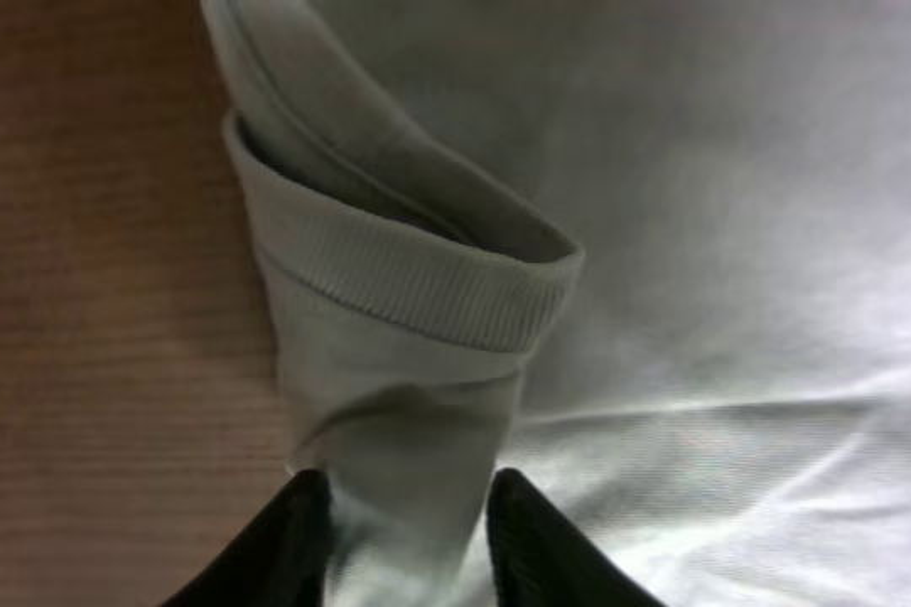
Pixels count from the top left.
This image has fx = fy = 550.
Input: Determine the displacement, expressed in the gripper frame, that brings the fingertips to the cloth at (692, 137). Answer in mm. Return JSON. Positive means right and down and forward.
Output: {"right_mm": 45, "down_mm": -58, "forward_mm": 17}
